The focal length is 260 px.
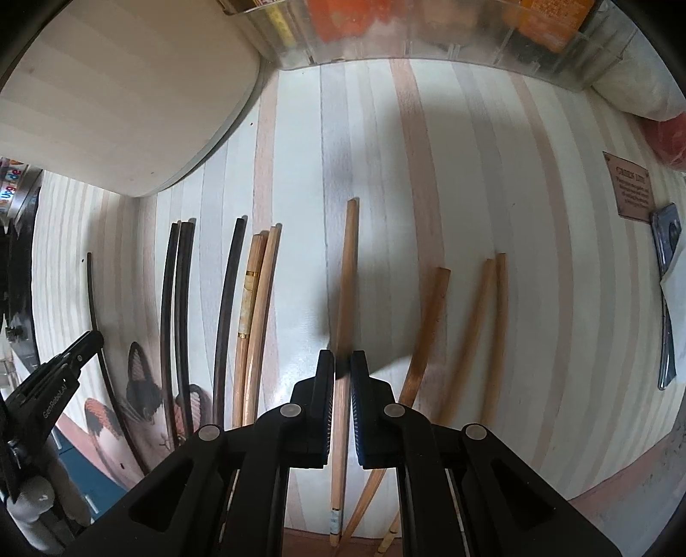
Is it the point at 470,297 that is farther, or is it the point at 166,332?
the point at 166,332

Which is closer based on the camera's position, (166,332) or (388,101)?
(388,101)

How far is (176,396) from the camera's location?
12.2 cm

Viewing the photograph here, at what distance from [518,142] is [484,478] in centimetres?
12.8

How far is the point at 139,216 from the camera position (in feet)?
0.40

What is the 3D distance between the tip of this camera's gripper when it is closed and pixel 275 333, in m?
0.04

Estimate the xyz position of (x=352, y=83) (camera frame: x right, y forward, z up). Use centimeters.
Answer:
(0.5, 9.8, 9.9)

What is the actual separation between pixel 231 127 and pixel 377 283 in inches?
4.26

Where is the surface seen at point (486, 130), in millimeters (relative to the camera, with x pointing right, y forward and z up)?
(65, 89, 72)

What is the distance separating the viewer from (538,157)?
3.33 inches

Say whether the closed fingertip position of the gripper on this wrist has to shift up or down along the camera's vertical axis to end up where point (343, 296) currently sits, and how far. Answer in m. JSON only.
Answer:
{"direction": "up", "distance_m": 0.034}

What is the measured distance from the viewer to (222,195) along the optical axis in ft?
0.36

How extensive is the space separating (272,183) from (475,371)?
118 millimetres

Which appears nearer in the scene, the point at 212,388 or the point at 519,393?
the point at 519,393

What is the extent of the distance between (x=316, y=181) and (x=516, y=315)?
99 millimetres

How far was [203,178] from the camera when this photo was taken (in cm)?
11.2

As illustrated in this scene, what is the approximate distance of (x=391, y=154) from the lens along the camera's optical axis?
0.10m

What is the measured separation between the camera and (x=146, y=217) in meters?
0.12

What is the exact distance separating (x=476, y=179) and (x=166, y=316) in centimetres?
16.3

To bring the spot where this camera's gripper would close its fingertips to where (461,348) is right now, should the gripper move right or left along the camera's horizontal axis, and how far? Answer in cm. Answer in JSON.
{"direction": "right", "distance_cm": 4.7}

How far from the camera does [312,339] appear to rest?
0.348ft

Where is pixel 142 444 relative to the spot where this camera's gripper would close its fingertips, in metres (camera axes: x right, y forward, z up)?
(-0.155, 0.004, -0.081)

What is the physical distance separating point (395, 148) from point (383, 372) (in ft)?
0.30

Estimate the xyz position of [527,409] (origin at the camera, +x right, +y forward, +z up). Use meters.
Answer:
(0.085, 0.090, -0.054)

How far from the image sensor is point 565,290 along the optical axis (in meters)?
0.09
